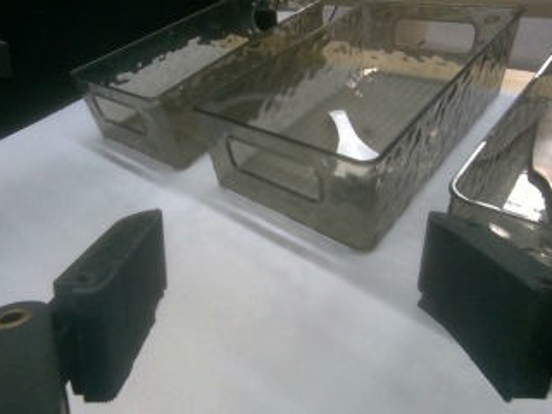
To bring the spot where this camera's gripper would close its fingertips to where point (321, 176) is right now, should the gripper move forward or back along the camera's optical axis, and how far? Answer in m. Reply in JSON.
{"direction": "forward", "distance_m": 0.117}

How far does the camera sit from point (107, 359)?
64 millimetres

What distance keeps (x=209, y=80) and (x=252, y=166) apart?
89mm

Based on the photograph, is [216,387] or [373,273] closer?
[216,387]

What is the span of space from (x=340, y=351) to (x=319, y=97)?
28.1 cm

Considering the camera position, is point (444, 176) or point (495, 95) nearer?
point (444, 176)

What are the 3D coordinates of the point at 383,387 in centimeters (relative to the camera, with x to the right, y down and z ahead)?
(5.4, 9.1, 19.2)

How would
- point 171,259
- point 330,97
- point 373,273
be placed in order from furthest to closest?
1. point 330,97
2. point 171,259
3. point 373,273

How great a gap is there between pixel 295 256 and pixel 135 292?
19.3cm

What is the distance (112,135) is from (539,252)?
390 mm

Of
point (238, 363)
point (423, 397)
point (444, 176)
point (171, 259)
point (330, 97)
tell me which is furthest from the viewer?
point (330, 97)

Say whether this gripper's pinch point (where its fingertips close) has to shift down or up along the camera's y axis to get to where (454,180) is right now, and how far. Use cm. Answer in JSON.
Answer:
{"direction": "up", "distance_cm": 1.9}

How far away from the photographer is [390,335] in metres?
0.21

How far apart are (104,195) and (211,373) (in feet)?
0.69

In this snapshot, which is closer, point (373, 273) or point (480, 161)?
point (480, 161)

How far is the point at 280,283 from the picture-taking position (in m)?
0.25

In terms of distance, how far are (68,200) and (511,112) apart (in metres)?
0.36

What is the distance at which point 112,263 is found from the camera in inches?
2.69

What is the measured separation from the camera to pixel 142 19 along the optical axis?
0.58 metres

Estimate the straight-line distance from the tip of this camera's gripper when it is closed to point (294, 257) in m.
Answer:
0.15

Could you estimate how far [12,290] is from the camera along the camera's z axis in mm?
271

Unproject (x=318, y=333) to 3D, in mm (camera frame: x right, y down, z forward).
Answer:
(24, 73, 218)

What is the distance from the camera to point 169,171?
1.172 feet

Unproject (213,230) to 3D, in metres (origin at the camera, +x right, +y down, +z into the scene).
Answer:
(-0.049, 0.018, 0.291)

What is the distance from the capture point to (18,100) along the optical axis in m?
0.49

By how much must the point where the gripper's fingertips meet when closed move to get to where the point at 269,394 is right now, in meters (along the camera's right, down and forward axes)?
(-0.007, 0.092, 0.083)

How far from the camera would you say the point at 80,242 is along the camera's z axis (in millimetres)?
300
